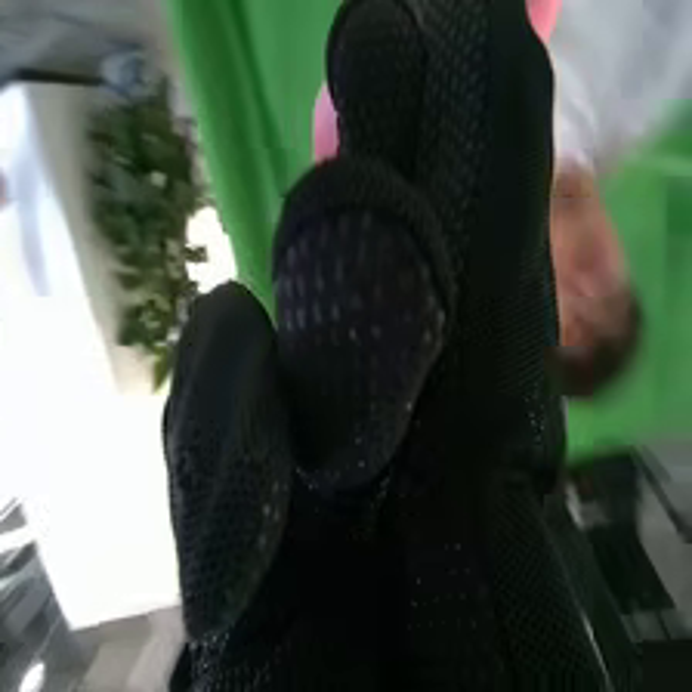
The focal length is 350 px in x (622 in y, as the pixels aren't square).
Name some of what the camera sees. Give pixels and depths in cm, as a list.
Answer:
- leafy plant (140, 217): 247.5 cm

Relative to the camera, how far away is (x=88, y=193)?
2325 mm

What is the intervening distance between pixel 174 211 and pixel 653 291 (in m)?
2.649

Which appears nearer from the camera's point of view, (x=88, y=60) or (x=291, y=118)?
(x=291, y=118)

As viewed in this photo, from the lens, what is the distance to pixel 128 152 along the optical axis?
2453mm

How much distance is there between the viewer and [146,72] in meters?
2.426

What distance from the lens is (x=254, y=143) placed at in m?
1.192

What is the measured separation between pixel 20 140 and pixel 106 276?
1.967 ft

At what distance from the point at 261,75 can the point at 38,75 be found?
1.949 meters

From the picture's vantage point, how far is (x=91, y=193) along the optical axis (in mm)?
2341

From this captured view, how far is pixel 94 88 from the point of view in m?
2.442

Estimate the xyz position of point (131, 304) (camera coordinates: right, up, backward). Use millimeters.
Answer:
(-1570, 162, -2501)

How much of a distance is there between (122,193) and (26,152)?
0.497 m

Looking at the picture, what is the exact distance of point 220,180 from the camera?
118.2 cm

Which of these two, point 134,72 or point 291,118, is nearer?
point 291,118

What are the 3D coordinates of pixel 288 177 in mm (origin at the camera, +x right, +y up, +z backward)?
(-210, 326, -1216)

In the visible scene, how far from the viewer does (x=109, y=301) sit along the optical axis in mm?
2369
